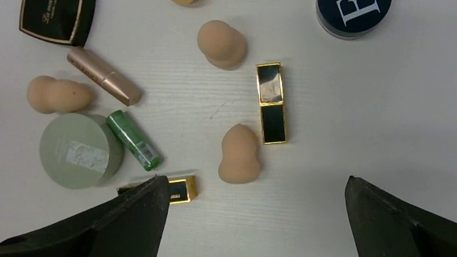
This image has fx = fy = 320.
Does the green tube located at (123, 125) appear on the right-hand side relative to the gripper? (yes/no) No.
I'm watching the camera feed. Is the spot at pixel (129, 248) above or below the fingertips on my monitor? Below.
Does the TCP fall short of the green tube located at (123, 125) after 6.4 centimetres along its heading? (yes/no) Yes.
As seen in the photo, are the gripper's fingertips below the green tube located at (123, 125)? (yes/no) Yes.
